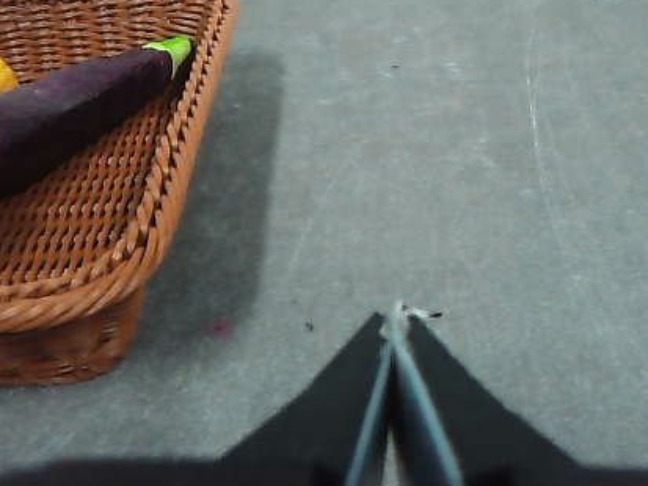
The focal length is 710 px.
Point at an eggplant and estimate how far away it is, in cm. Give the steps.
Position in the image: (7, 138)
Edge pixels: (46, 75), (90, 142)
Span in the image = √((90 - 46)² + (142 - 75)²) = 80 px
Actual span ≈ 3.9 cm
Distance from the camera = focal length · actual span / span in the image = 710 · 3.9 / 80 = 34.6 cm
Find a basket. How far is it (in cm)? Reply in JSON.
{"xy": [35, 303], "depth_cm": 21.4}
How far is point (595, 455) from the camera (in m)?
0.242
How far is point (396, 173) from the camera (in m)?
0.382
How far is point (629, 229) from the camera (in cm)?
34.0
